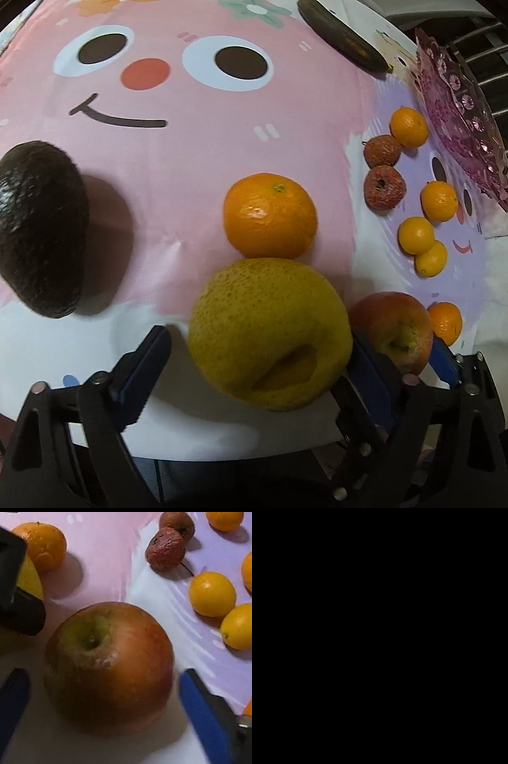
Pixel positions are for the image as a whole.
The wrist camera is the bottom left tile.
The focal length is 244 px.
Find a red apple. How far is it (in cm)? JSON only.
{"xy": [110, 667], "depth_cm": 9.8}
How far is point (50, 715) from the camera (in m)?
0.135
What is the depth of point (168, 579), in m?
0.186
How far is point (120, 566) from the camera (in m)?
0.191
